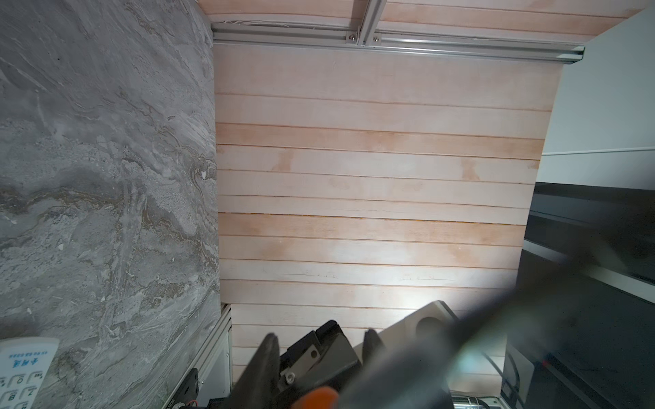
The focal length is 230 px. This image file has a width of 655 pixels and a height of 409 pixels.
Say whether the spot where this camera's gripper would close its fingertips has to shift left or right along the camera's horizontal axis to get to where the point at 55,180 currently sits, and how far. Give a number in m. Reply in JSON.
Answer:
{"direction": "left", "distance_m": 0.269}

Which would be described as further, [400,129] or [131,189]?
[400,129]

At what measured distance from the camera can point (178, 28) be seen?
420 mm

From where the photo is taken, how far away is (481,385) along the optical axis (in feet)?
2.577

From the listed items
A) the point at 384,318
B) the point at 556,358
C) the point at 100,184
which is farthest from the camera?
the point at 556,358

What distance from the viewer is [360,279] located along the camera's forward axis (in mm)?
736

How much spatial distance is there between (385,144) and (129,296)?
2.108 ft

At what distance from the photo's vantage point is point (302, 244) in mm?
714

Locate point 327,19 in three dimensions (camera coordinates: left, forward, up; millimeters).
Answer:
(-18, 553, 433)

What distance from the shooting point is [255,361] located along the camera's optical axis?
2.97 inches

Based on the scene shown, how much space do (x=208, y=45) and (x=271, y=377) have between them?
0.658 metres

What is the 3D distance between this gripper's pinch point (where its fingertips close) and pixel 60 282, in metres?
0.311

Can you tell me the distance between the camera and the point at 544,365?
6.035 ft

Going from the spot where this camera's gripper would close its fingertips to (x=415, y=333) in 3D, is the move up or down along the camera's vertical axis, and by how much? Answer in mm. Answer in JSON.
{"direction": "down", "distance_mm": 32}

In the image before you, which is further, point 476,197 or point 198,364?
point 476,197

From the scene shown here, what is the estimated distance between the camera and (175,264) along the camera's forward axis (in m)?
0.440

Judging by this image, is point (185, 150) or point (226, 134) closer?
point (185, 150)

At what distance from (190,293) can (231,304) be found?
270mm

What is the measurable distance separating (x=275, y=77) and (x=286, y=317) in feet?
2.239

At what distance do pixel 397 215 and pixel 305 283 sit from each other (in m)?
0.349

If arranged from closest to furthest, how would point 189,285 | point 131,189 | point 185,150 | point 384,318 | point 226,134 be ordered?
1. point 131,189
2. point 185,150
3. point 189,285
4. point 226,134
5. point 384,318

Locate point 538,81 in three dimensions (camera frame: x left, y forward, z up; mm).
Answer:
(-598, 629, 332)

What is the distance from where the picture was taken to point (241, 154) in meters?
0.662

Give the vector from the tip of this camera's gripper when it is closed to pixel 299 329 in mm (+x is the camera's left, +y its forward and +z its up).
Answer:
(70, 672, -319)

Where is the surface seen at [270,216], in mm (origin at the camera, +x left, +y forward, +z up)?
(151, 696, -15)

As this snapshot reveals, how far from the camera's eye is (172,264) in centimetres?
43.4

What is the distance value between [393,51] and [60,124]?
677mm
